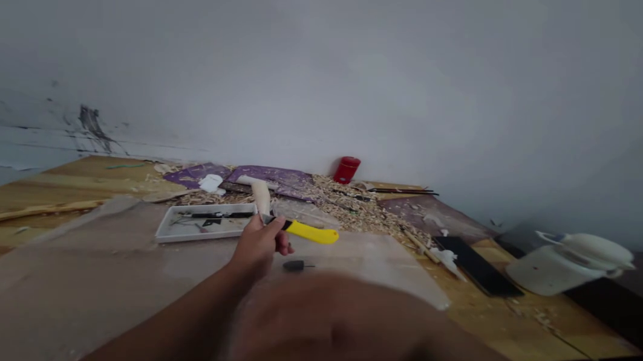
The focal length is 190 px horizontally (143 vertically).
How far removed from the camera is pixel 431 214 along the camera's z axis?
2.100ft

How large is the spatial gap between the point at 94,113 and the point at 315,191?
2.321ft

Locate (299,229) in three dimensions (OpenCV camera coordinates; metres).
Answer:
(-0.039, 0.110, 0.321)

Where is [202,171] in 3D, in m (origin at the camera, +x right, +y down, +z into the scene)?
(-0.377, -0.037, 0.562)

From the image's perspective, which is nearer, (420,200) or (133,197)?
(133,197)

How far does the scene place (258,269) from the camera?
22.5 cm

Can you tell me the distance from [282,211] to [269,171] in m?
0.24

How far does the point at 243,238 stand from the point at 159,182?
0.43m

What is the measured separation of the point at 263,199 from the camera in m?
0.30

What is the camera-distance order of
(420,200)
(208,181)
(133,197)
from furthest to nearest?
(420,200) > (208,181) > (133,197)

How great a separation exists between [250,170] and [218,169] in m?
0.11

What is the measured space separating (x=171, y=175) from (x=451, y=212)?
35.74 inches

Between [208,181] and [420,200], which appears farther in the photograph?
[420,200]

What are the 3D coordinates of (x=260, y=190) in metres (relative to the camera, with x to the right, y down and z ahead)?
(-0.100, 0.020, 0.298)

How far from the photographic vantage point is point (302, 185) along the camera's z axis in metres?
0.60

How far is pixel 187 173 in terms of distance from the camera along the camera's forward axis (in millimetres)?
540

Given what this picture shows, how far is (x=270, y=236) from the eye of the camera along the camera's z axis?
0.27 m

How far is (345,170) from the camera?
0.68 m

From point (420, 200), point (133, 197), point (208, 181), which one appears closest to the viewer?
point (133, 197)

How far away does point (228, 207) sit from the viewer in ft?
1.42

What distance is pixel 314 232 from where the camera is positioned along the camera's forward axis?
1.120 ft

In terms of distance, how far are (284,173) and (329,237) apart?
0.38 meters
